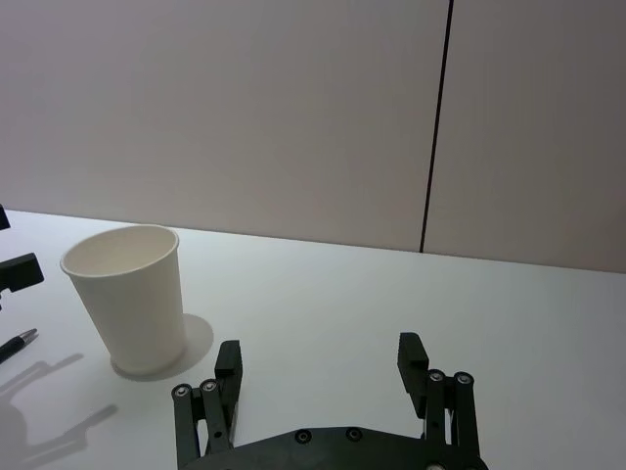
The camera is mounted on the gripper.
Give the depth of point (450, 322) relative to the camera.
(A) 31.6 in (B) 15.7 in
B
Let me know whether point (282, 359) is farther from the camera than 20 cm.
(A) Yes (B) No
A
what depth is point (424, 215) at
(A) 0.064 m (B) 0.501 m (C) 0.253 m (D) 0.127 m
B
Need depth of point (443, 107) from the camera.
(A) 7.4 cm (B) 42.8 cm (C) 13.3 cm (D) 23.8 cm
B
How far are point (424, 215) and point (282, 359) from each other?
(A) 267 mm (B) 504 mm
A
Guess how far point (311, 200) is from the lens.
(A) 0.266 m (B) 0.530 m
B
